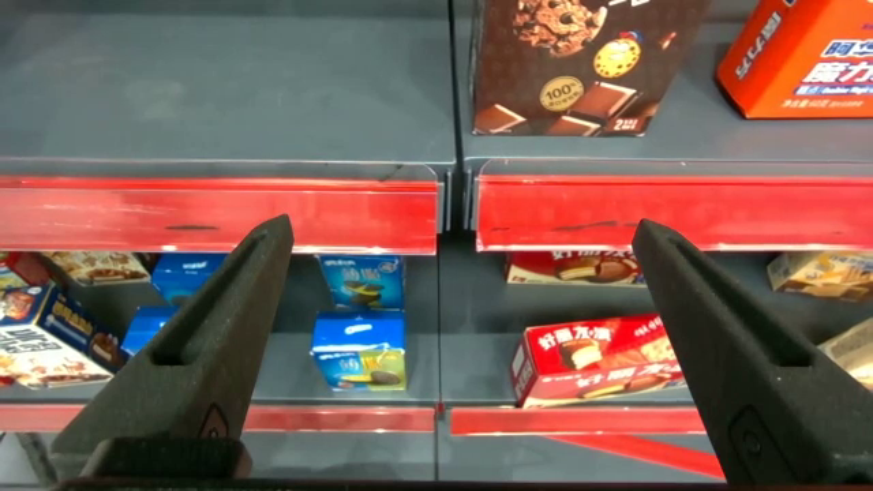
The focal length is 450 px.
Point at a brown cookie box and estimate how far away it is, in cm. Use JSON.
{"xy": [525, 67], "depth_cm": 19.6}
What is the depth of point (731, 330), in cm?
8.4
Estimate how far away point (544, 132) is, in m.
0.226
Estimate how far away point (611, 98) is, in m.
0.209
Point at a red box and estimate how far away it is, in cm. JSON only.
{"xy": [583, 360], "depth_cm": 48.1}
